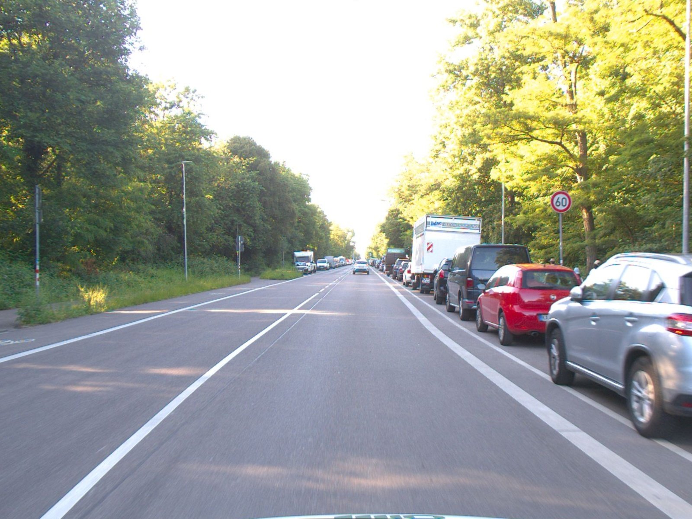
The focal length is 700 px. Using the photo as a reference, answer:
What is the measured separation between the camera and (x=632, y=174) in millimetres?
26384

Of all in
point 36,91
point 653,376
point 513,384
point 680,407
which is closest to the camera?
point 680,407

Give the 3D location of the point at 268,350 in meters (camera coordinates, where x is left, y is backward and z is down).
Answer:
(1.33, -11.97, 1.48)

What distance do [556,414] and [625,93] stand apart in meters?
16.9

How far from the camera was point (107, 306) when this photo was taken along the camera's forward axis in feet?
77.4

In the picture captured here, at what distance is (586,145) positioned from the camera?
3389cm

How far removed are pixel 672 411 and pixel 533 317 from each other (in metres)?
6.70

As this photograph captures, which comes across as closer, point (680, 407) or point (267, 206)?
point (680, 407)

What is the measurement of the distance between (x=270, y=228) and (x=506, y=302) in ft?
207

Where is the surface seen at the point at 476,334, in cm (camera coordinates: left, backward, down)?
(-279, -1494, 154)

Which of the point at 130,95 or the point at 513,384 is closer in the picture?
the point at 513,384

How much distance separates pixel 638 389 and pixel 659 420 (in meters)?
0.50

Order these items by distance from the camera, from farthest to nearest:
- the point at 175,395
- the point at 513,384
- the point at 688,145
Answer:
the point at 688,145 > the point at 513,384 > the point at 175,395

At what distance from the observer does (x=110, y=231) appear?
3497 centimetres

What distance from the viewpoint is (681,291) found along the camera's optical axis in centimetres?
610

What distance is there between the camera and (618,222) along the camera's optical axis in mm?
30351

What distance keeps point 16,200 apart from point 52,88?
22.8 feet

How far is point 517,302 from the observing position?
12792 millimetres

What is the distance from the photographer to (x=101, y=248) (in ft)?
126

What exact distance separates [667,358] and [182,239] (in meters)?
56.8

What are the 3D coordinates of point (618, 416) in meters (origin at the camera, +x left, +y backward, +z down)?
(-2.78, -7.10, 1.53)

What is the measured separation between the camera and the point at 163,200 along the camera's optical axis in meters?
55.0
